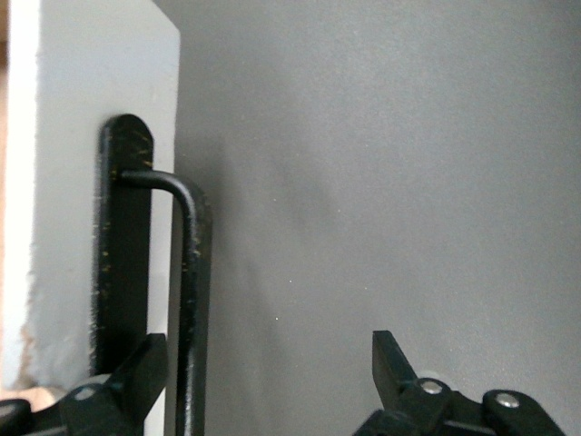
<question>Could you estimate how far the black bar handle near (192, 300) is from the camera?</question>
<answer>12.5 cm</answer>
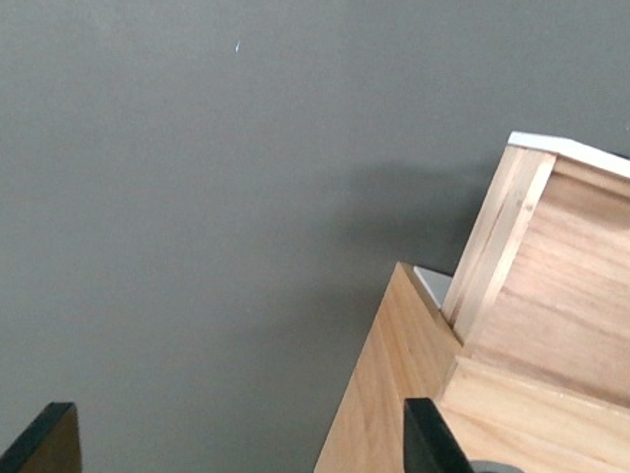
<question>Could you estimate how far the drawer near (606, 306) is from the camera?</question>
<answer>40.6 cm</answer>
